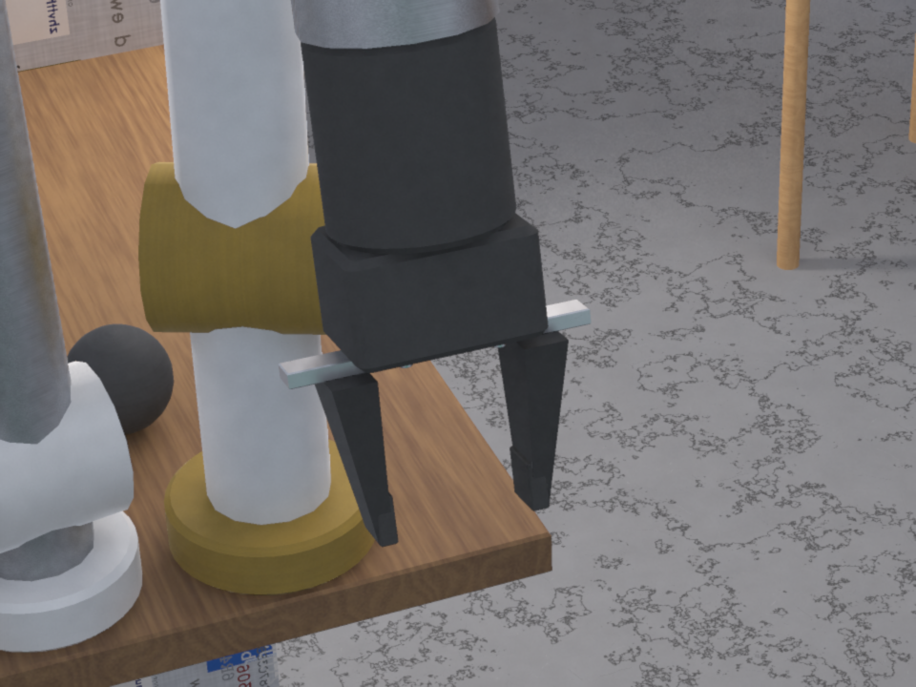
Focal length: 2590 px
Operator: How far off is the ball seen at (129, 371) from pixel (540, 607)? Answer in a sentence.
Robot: The distance is about 1.12 m.
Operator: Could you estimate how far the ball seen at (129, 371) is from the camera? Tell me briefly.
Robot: About 1.61 m from the camera.
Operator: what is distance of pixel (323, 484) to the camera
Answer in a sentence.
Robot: That's 1.52 m.
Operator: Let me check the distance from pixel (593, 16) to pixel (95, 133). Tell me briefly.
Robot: Somewhere around 1.92 m.
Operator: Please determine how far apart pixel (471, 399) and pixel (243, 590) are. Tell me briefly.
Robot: Close to 1.49 m.
